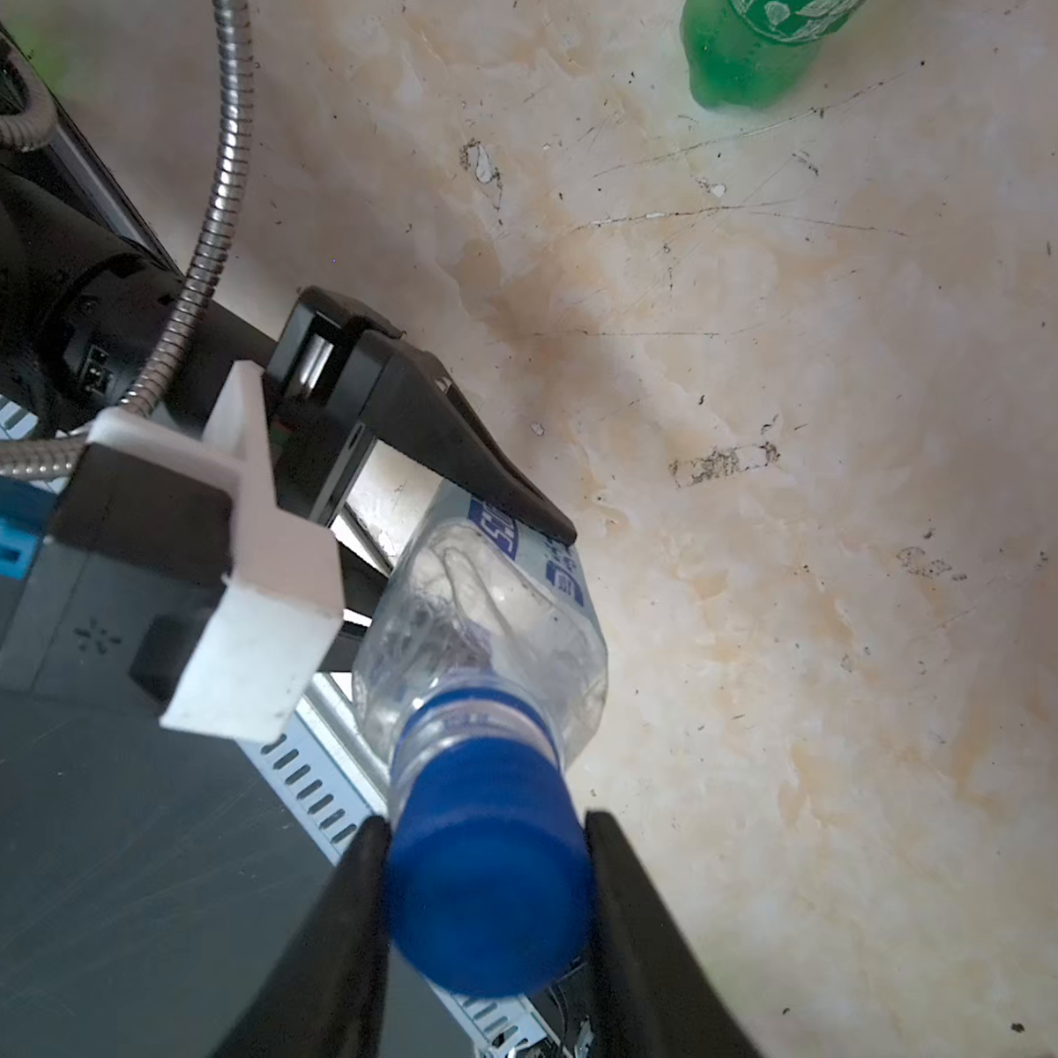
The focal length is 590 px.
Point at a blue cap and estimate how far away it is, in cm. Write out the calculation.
Pixel: (487, 868)
Edge pixels: (386, 867), (590, 867)
Apparent size = 590 - 386 = 204 px
Actual size ≈ 2.6 cm
Depth = focal length · actual size / apparent size = 590 · 2.6 / 204 = 7.5 cm
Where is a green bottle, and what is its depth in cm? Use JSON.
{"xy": [751, 41], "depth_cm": 23.5}
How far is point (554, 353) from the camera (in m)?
0.31
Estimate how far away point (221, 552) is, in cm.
10.9
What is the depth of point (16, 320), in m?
0.16
